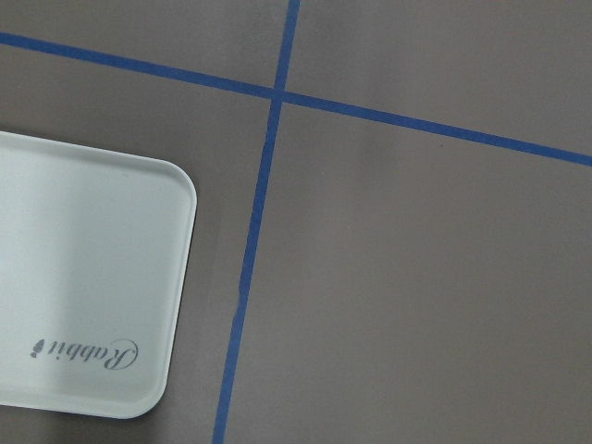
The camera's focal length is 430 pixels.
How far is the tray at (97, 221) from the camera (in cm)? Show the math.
True size ~ 22.9 cm
Edge pixels: (69, 412), (100, 150)
Size in pixels = sqrt((100 - 69)**2 + (412 - 150)**2) = 264 px
Depth = focal length * true size / size in pixels = 430 * 22.9 / 264 = 37.3 cm
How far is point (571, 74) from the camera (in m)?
0.430
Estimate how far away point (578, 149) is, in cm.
43.1
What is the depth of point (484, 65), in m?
0.419
